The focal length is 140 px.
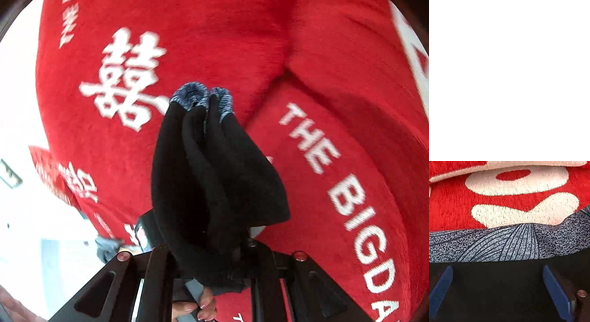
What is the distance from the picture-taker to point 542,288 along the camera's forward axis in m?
0.117

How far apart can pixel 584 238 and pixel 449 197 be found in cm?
16.6

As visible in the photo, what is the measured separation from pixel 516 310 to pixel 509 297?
14mm

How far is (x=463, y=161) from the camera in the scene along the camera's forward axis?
12.0 centimetres

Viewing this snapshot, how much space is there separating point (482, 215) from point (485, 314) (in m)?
0.103

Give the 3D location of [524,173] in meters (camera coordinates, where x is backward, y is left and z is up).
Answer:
(-0.160, -0.020, 0.087)

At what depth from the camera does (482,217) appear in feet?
0.486

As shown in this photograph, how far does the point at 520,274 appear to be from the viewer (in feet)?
0.400

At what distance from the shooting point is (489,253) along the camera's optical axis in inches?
4.94

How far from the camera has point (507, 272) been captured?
0.123m

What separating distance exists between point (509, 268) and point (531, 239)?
0.107ft

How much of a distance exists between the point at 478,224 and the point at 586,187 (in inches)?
5.95

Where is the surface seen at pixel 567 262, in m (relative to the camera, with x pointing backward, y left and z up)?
(-0.124, -0.056, -0.021)

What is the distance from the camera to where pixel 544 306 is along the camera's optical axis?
112 mm

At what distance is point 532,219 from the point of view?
144 millimetres

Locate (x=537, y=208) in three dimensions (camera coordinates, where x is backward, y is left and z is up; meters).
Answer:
(-0.147, -0.031, 0.036)

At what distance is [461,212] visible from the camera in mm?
153

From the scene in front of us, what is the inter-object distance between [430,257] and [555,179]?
0.174 m
